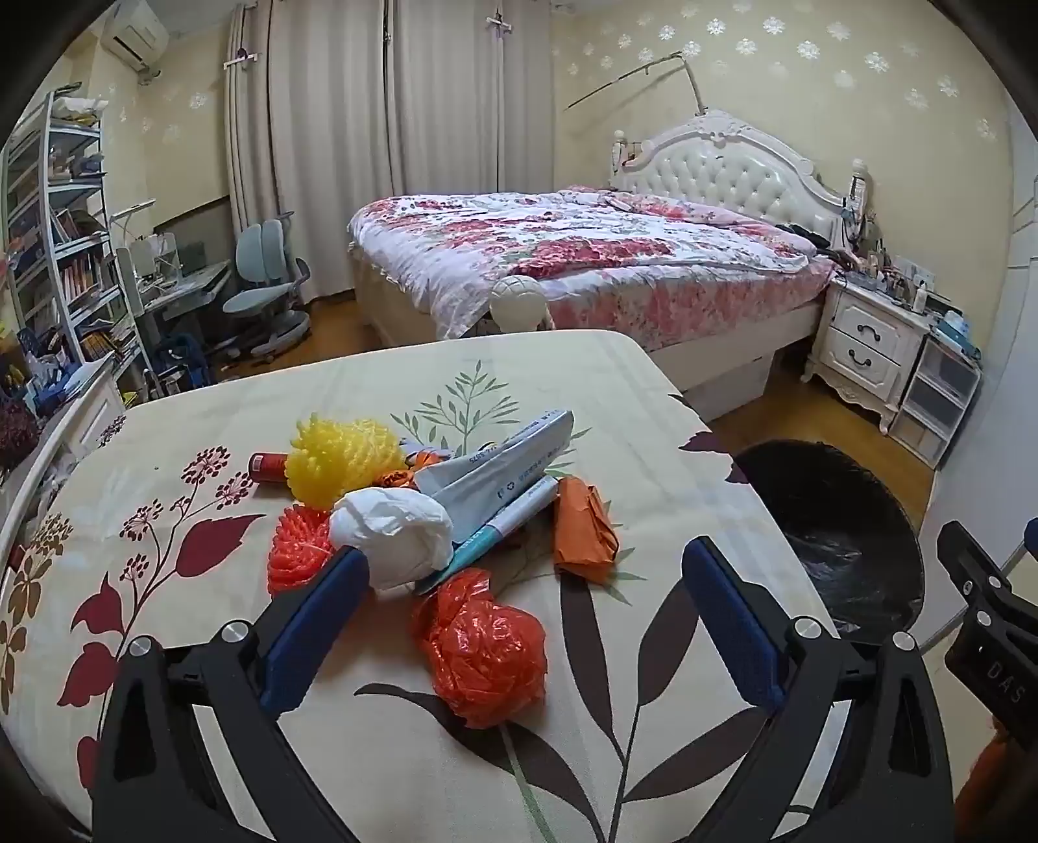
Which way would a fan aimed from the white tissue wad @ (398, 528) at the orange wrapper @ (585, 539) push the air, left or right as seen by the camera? right
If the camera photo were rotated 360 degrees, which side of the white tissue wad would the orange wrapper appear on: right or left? right
